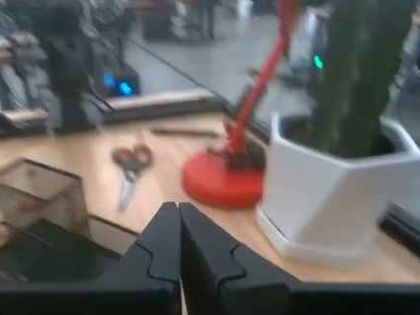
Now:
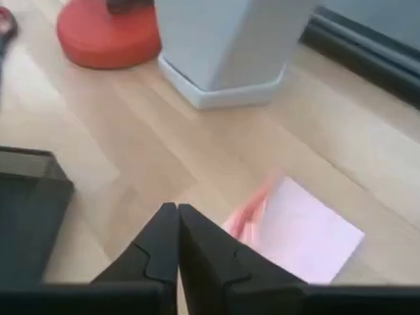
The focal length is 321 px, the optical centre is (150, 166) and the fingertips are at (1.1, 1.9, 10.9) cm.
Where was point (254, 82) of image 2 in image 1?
[334, 246]
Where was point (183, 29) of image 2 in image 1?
[284, 192]
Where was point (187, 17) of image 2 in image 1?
[290, 184]
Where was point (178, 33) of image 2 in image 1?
[279, 194]
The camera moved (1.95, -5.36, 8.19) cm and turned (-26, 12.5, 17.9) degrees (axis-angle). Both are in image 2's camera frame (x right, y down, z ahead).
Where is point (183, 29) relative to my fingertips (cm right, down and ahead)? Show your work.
Same point in image 1: (284, 192)
Lens distortion: small
Corrected for the turn = (284, 192) rotated by (26, -12.5, -17.9) degrees = (194, 11)
Shift in y = 11 - 29 = -18 px
Pixels from centre = 11 - 166 = -155 px
Depth = (focal length * move down - pixels from centre * move ahead) / shift = (321 * (-5.36) - (-155) * 8.19) / (-18) = (-1720.56 - (-1269.45)) / (-18) = -451.11 / (-18) = 25.1 cm
Right of the camera = (x - centre x) * depth / focal length = (183 - 150) * 25.1 / 321 = 2.6 cm
Down from the camera = (y - centre y) * depth / focal length = (29 - 166) * 25.1 / 321 = -10.7 cm
Offset = (right, down, depth) - fingertips = (2.6, -10.7, 25.1) - (1.1, 1.9, 10.9) = (1.5, -12.6, 14.2) cm
Between the fingers? no
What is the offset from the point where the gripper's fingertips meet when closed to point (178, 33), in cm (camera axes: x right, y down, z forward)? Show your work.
Same point in image 1: (279, 194)
Lens distortion: small
Corrected for the turn = (279, 194) rotated by (26, -12.5, -17.9) degrees = (190, 15)
Shift in y = 15 - 33 = -18 px
Pixels from centre = 15 - 166 = -151 px
Depth = (focal length * move down - pixels from centre * move ahead) / shift = (321 * (-5.36) - (-151) * 8.19) / (-18) = (-1720.56 - (-1236.69)) / (-18) = -483.87 / (-18) = 26.9 cm
Right of the camera = (x - centre x) * depth / focal length = (178 - 150) * 26.9 / 321 = 2.3 cm
Down from the camera = (y - centre y) * depth / focal length = (33 - 166) * 26.9 / 321 = -11.1 cm
Offset = (right, down, depth) - fingertips = (2.3, -11.1, 26.9) - (1.1, 1.9, 10.9) = (1.2, -13.0, 16.0) cm
Between the fingers? no
